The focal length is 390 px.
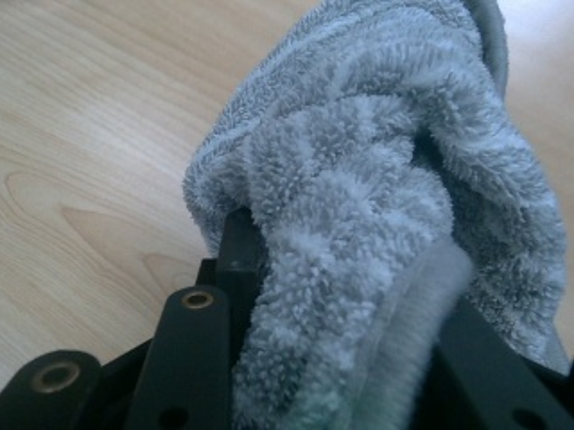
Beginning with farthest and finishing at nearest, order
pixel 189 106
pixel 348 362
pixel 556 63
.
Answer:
1. pixel 556 63
2. pixel 189 106
3. pixel 348 362

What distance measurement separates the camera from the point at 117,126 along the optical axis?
0.237 meters

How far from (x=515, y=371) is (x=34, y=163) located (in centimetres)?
25.2

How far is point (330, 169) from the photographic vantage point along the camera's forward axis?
0.262 ft

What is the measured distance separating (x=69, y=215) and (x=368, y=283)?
0.201 m

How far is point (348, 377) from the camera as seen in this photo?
0.065m

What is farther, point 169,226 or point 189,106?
point 189,106

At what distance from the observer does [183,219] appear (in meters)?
0.220

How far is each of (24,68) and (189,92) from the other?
0.367 ft

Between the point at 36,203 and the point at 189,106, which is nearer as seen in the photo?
the point at 36,203

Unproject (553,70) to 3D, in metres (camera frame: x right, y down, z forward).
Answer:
(0.187, -0.102, 0.287)

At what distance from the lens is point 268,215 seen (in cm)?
8.4

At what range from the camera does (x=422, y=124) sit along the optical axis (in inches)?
3.32

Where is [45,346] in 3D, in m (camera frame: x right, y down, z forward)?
(-0.122, 0.067, 0.189)

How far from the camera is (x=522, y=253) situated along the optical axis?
8.7 centimetres

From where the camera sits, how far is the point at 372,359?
6.5cm
